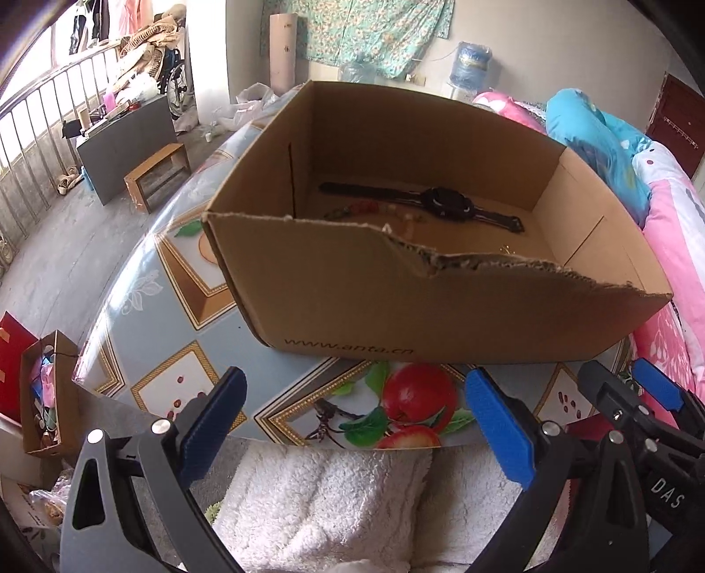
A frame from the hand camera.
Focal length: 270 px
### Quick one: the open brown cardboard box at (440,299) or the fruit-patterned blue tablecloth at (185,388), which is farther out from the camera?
The fruit-patterned blue tablecloth is more distant.

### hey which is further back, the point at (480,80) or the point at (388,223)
The point at (480,80) lies farther out.

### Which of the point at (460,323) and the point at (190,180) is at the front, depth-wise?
The point at (460,323) is the nearer one.

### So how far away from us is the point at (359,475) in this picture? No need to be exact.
I'd estimate 15 cm.

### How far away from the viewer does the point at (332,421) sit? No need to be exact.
Around 15 cm.

